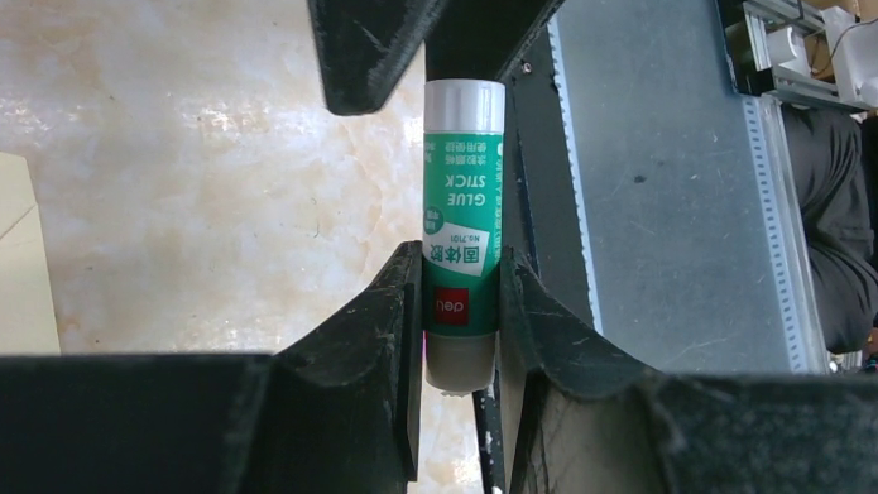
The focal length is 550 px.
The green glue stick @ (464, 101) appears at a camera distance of 12.5 cm.
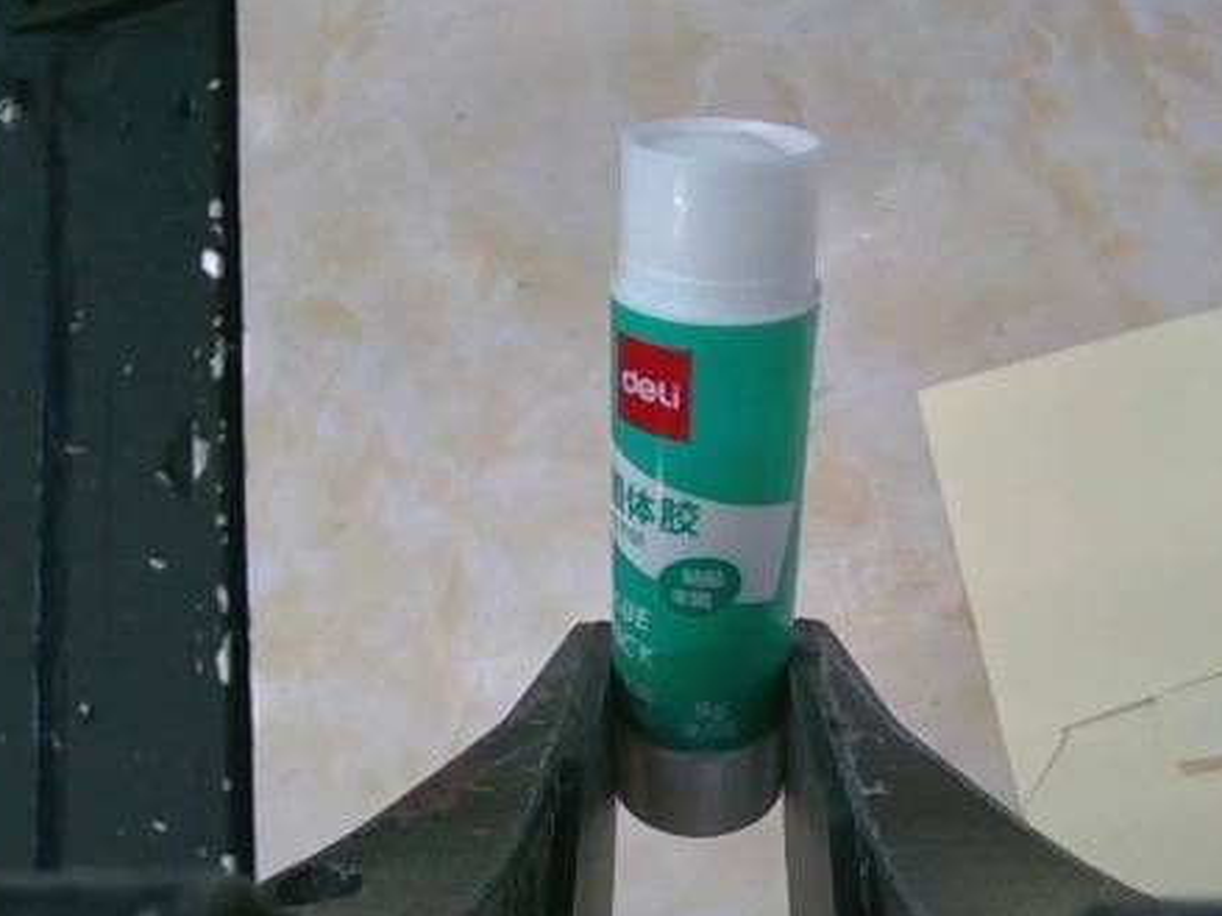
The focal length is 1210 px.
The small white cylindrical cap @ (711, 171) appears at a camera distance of 9.8 cm.
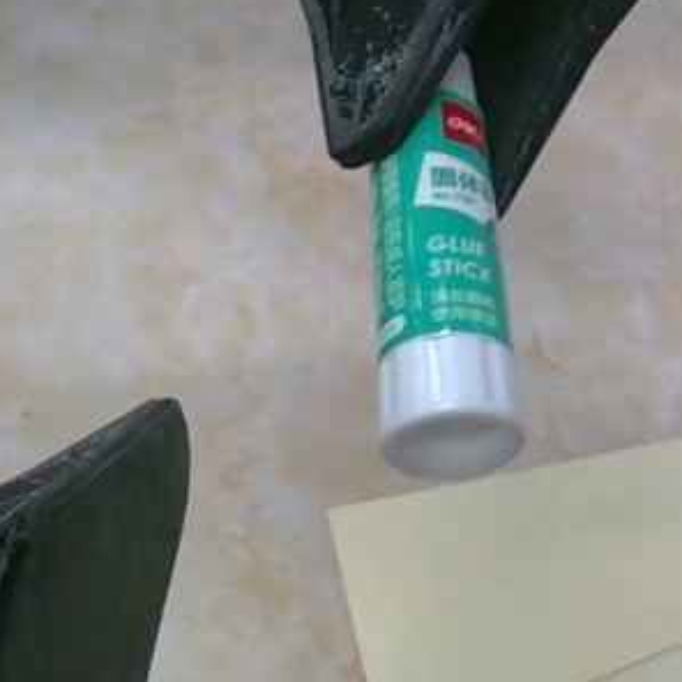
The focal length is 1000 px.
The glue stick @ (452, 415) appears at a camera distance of 12.5 cm.
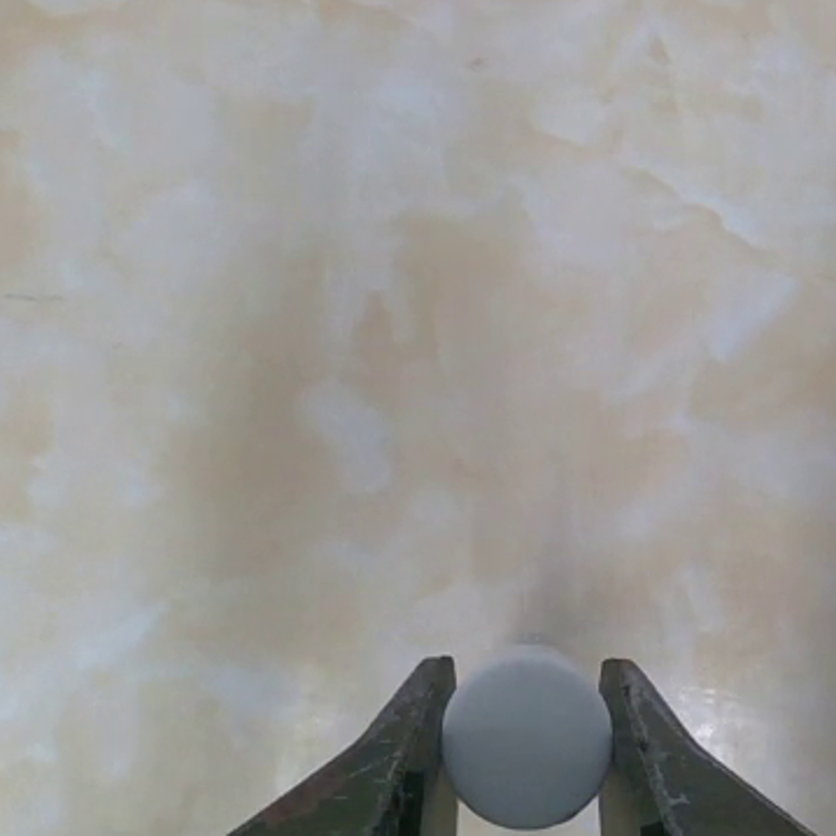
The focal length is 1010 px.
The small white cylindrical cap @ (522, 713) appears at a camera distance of 11.2 cm.
